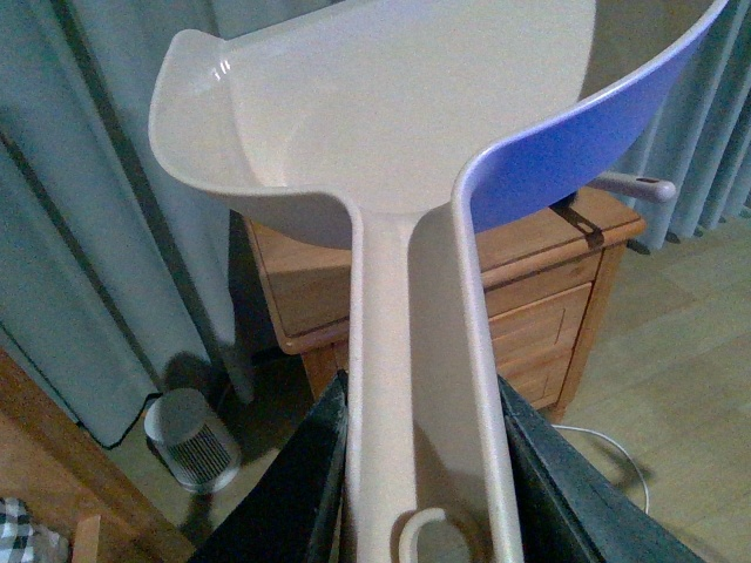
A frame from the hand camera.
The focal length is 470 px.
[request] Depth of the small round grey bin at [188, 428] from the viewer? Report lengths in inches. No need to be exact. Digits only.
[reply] 32
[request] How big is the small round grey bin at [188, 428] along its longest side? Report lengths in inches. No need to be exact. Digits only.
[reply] 8
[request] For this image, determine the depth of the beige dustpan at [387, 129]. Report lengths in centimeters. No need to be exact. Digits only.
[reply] 22
